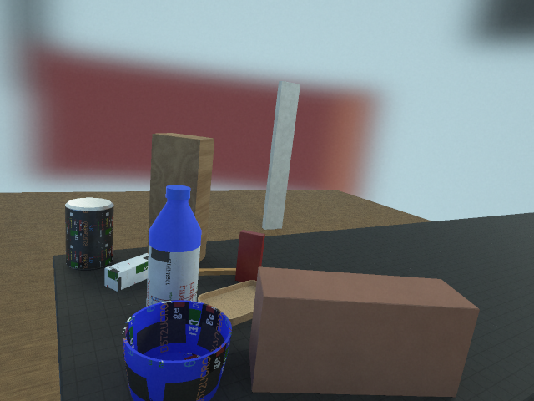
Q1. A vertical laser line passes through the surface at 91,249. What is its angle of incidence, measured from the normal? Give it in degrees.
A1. About 90 degrees

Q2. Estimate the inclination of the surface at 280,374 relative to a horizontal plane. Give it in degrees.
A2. About 90 degrees

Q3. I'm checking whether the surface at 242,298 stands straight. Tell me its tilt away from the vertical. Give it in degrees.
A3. About 90 degrees

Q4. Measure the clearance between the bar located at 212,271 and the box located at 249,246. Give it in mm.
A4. About 12 mm

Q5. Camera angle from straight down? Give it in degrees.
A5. About 77 degrees

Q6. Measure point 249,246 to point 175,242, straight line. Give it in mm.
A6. About 191 mm

